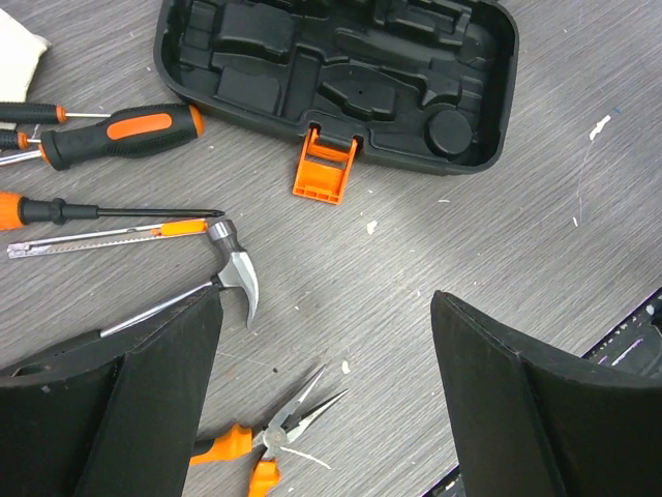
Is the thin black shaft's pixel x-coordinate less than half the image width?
yes

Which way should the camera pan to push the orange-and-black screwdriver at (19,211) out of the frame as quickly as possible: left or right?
right

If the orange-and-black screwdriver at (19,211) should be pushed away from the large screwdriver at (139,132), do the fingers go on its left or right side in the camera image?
right

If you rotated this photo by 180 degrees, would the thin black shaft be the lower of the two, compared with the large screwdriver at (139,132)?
no

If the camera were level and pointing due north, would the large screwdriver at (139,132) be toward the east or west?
west

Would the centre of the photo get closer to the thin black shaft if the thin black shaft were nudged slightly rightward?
yes

